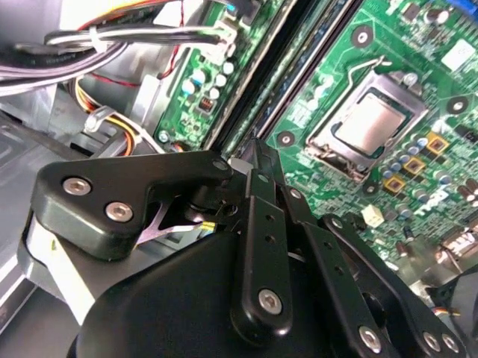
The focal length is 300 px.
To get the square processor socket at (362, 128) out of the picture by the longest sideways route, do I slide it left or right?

Left

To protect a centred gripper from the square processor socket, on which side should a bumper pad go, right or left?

Right

